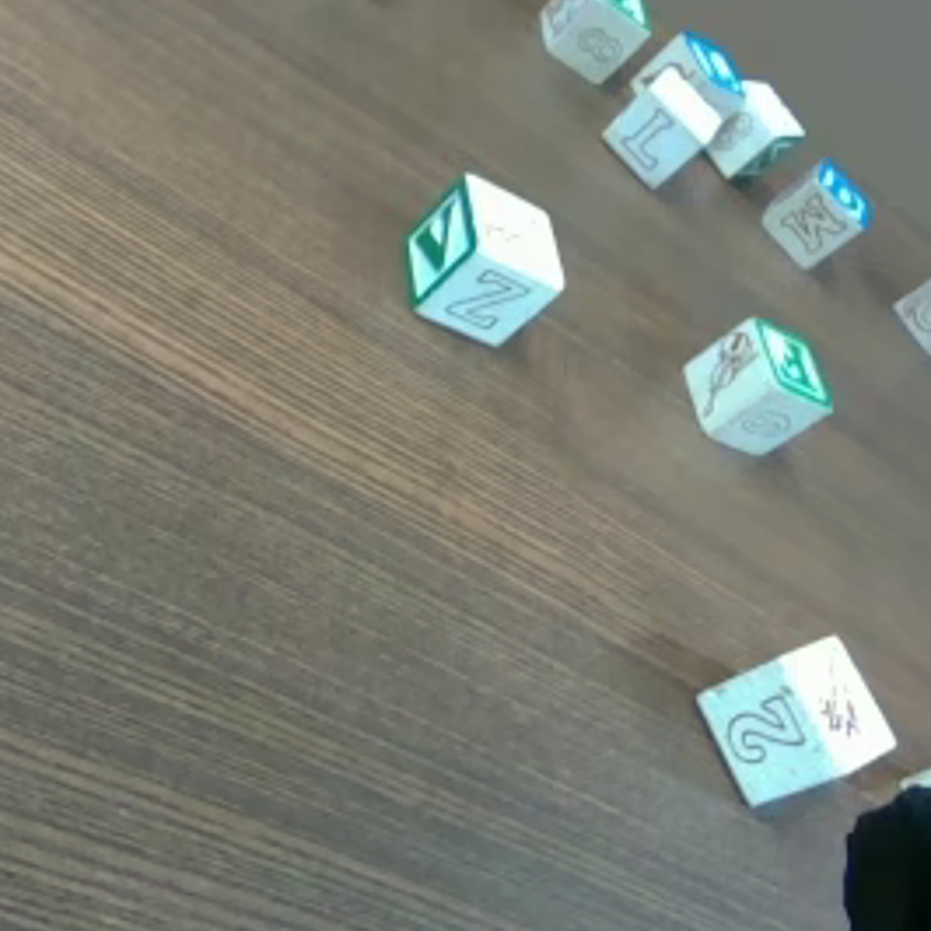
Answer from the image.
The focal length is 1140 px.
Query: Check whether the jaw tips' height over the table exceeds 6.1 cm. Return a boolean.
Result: True.
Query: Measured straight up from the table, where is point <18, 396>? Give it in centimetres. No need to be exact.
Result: 0
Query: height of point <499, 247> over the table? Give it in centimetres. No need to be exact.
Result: 3
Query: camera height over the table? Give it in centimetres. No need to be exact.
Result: 18
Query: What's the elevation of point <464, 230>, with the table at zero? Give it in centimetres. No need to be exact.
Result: 3
